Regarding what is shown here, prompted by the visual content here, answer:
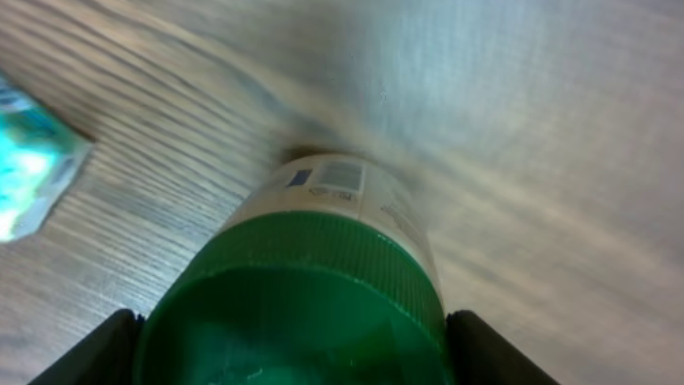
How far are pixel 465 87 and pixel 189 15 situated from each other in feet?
0.369

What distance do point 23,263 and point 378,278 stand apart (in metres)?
0.189

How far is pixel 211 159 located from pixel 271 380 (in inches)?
4.75

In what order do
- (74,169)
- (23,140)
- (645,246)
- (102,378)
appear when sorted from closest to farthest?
(102,378) < (23,140) < (74,169) < (645,246)

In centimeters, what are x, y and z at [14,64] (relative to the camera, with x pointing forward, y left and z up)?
(16.9, 13.6, 5.3)

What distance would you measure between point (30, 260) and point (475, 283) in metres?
0.201

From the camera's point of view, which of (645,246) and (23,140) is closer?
(23,140)

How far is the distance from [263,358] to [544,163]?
14.9 cm

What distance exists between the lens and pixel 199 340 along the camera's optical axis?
79 mm

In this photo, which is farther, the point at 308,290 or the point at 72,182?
the point at 72,182

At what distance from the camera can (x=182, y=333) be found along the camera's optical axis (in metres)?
0.079

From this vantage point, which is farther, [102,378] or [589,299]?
[589,299]

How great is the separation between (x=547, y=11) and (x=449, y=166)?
0.226 ft

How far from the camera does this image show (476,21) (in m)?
0.170

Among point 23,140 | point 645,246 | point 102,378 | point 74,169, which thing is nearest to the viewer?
point 102,378

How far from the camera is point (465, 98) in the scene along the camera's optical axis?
178 mm

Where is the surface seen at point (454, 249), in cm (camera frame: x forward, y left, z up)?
(19.4, -4.8, -2.4)

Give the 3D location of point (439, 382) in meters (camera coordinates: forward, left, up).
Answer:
(0.080, -0.017, -0.033)

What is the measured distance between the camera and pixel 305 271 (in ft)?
0.255

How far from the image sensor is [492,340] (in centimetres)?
8.1

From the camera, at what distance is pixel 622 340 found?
0.207m

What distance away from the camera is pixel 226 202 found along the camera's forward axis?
0.187 m

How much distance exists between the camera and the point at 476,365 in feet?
0.261
